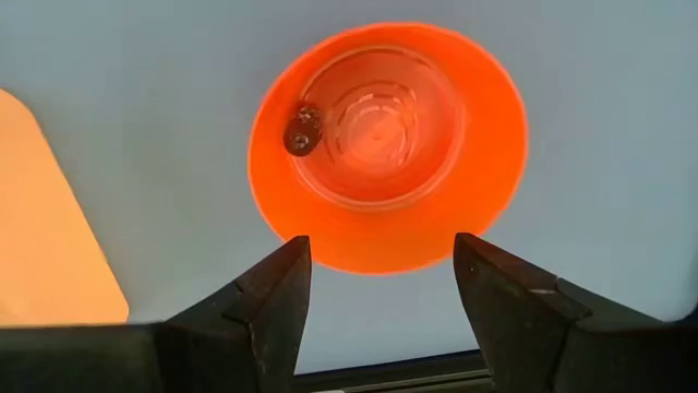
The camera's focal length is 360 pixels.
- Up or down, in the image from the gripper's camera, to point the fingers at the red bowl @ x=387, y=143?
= up
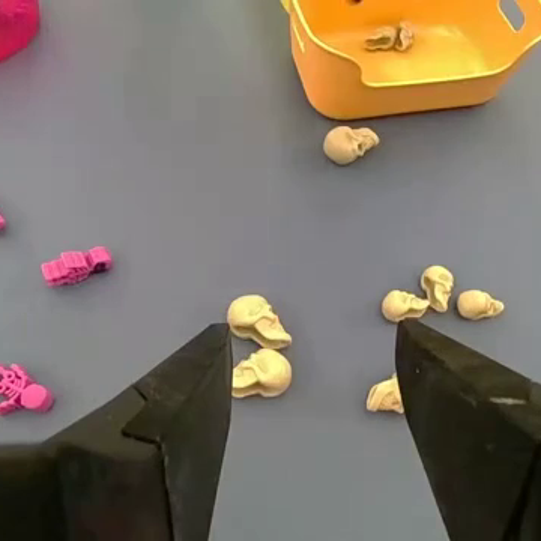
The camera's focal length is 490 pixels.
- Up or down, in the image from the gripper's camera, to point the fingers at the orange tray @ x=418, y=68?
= up
